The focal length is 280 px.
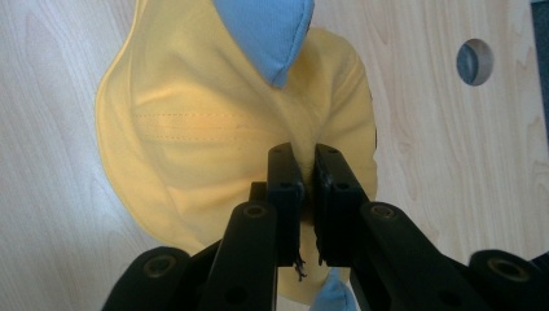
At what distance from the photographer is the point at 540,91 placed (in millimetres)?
329

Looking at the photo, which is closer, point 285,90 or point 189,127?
point 285,90

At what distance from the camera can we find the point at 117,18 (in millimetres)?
219

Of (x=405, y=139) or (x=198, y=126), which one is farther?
(x=405, y=139)

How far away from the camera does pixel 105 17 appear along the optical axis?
8.54 inches

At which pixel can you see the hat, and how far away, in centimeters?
(214,130), 12.5 centimeters

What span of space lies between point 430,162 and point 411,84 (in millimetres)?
86

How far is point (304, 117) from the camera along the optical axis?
0.101m

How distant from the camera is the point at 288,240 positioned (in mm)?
81

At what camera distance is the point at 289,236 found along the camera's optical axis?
8.1 cm

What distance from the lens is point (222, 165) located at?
128mm

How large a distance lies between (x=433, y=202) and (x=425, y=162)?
4.7 centimetres

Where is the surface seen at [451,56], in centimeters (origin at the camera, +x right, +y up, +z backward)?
(18.8, 10.5, -29.7)

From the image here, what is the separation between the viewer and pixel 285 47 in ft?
0.286

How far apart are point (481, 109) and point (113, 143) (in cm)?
36.7

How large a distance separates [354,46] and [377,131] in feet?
0.284

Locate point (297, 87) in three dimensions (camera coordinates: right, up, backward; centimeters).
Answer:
(0.9, 2.6, -10.9)
